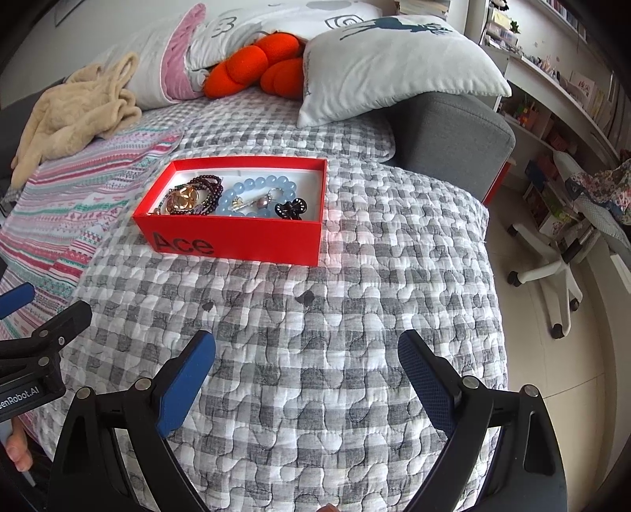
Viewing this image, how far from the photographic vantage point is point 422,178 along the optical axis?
1.046 feet

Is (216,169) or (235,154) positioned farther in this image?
(235,154)

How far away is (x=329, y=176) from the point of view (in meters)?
0.304

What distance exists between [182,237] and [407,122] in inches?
15.52

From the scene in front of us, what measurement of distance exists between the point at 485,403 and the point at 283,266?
0.194 meters

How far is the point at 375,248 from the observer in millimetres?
240

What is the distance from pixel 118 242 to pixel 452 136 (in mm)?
500

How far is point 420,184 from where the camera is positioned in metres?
0.307

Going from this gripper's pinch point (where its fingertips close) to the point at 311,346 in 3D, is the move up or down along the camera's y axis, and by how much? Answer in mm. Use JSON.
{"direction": "down", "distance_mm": 26}

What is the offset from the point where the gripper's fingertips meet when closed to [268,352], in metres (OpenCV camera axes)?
(-0.032, 0.030, 0.048)

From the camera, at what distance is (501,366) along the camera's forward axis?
169mm

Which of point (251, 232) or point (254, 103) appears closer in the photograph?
point (251, 232)

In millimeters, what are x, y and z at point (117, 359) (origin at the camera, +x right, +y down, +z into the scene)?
(-172, 84, 155)

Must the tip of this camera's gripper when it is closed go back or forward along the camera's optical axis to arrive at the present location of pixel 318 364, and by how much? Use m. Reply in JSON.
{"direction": "forward", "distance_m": 0.043}

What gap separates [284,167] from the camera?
23.7 centimetres

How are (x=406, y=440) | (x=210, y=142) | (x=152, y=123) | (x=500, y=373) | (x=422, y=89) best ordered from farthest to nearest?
1. (x=152, y=123)
2. (x=210, y=142)
3. (x=422, y=89)
4. (x=500, y=373)
5. (x=406, y=440)

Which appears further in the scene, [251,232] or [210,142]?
[210,142]

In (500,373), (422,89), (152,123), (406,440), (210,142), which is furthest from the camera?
(152,123)

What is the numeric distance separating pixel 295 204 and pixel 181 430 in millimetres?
204

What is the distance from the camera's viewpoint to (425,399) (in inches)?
2.95

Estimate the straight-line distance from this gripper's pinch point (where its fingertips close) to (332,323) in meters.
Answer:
0.068

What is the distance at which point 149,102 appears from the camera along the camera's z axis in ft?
1.902

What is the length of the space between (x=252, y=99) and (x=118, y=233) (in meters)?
0.536

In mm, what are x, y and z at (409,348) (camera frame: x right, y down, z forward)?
(44, 36, 95)

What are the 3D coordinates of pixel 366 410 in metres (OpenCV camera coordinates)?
(0.043, 0.106, 0.152)

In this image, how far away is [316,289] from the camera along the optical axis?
211mm

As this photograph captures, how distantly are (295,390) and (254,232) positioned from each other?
0.127 metres
